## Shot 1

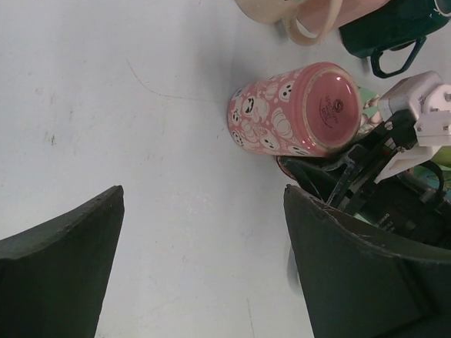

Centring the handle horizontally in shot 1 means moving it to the left.
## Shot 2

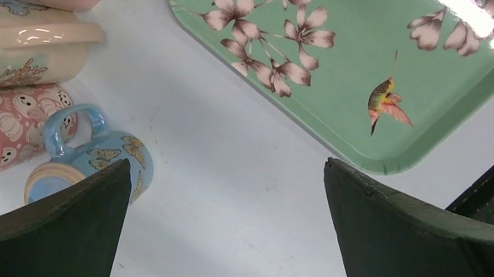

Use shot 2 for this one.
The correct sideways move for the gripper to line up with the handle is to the left.
